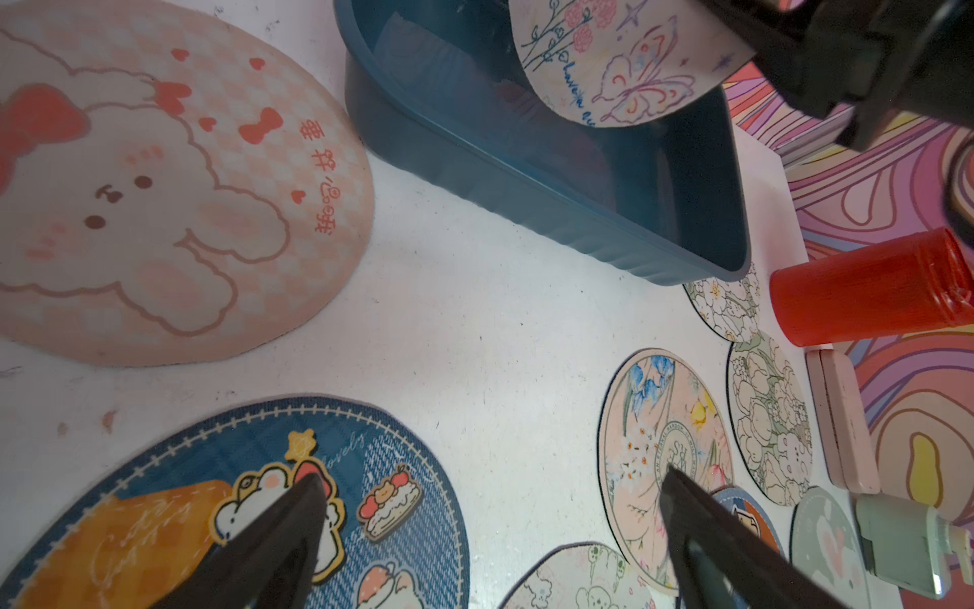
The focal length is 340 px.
(1) How far is the bear coaster at (238, 506) from the end effector fingertips?
A. 23.4 centimetres B. 12.6 centimetres
Solution: B
(2) Is the floral coaster at (665, 448) leftward or rightward of the gripper?
A. left B. right
Solution: B
(3) In the approach direction, what's the distance between the fingertips and the floral coaster at (665, 448)?
A. 31.1 centimetres B. 45.8 centimetres C. 14.3 centimetres D. 21.1 centimetres
Solution: C
